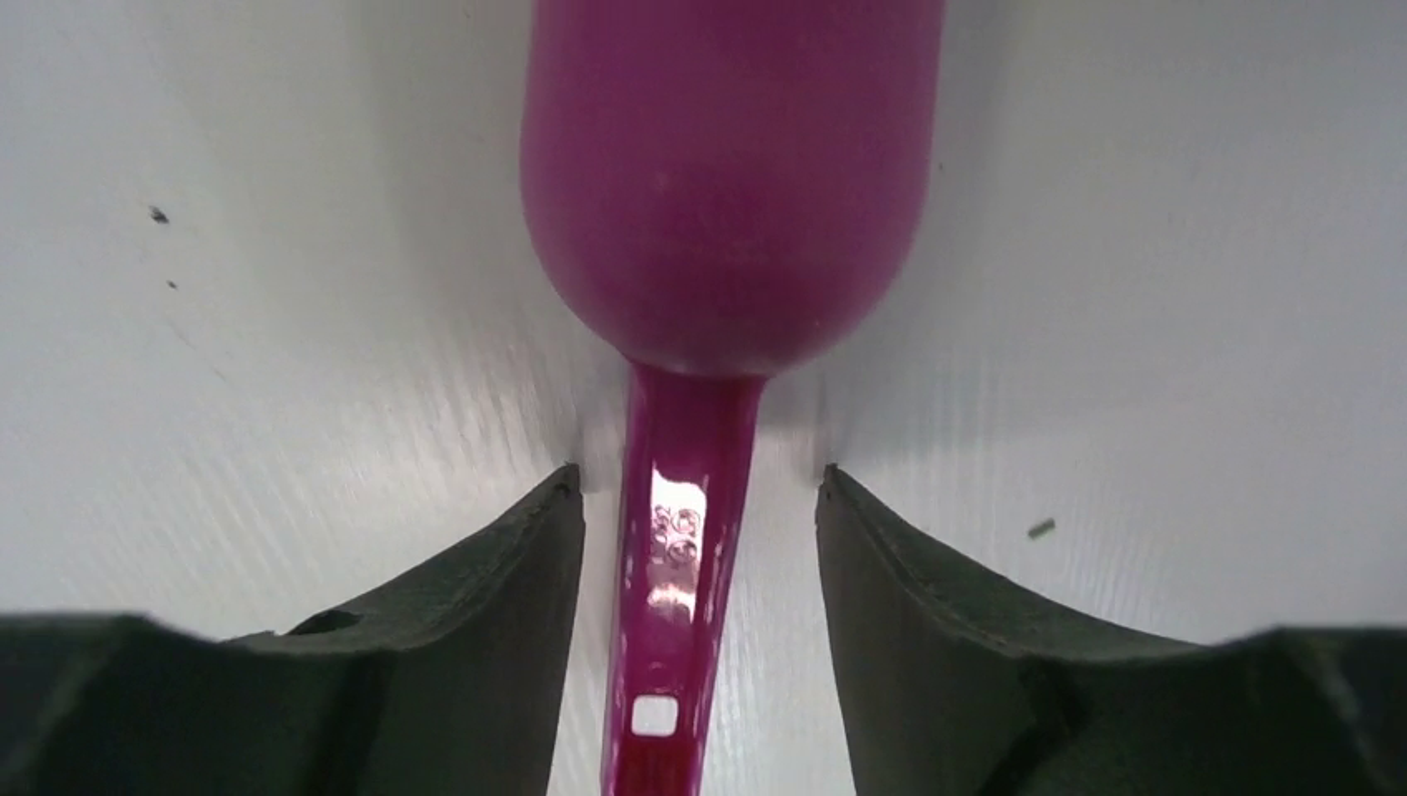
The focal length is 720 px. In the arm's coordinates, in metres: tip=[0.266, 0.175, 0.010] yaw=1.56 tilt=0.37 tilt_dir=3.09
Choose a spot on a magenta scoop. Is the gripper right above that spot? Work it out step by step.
Magenta scoop: at (730, 115)
Spot straight below the gripper: (702, 479)
Gap right in the image ≈ 0.003 m
Gap up in the image ≈ 0.075 m
Image right, in the arm's axes = (cos(yaw), sin(yaw)) = (cos(1.56), sin(1.56)) = (0.011, 1.000)
Image up, in the arm's axes = (-sin(yaw), cos(yaw)) = (-1.000, 0.011)
Move = gap right × image right + gap up × image up = 0.003 × (0.011, 1.000) + 0.075 × (-1.000, 0.011) = (-0.075, 0.004) m
New position = tip + move = (0.266, 0.175) + (-0.075, 0.004) = (0.191, 0.179) m
Length of the move = √((-0.075)² + 0.004²) = 0.075 m
Lined up (within 0.02 m)? 0.075 ≥ 0.02, so no
